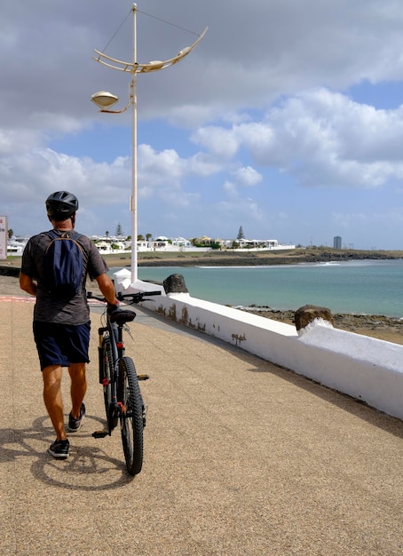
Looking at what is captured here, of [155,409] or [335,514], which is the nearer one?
[335,514]

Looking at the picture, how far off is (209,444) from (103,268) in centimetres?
160

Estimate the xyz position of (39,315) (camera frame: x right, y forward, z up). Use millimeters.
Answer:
(-1087, 3809, -253)

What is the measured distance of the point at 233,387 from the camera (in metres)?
6.41

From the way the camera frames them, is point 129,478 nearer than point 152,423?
Yes

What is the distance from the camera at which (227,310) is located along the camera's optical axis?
1073cm

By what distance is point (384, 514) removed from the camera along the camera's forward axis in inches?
131

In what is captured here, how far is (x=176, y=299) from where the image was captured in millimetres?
12820

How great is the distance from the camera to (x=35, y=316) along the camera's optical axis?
3.84 m

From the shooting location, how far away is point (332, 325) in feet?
23.5

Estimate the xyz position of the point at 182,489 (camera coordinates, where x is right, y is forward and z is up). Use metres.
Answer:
(-0.12, 3.51, -1.31)

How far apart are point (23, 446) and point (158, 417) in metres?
1.32

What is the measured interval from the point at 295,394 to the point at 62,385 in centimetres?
254

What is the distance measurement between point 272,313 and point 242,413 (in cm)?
2090

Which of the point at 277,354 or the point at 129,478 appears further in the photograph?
the point at 277,354

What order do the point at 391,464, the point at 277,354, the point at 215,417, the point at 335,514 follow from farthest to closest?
the point at 277,354 → the point at 215,417 → the point at 391,464 → the point at 335,514

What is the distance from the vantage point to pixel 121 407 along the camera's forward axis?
3762 mm

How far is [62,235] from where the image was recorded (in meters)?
3.83

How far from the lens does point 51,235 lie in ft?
12.5

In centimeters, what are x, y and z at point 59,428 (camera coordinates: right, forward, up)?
(-98, 390, -103)

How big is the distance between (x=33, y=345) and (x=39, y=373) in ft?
6.28

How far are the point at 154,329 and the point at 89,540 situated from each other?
809cm

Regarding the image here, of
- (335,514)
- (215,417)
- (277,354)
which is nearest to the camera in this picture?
(335,514)
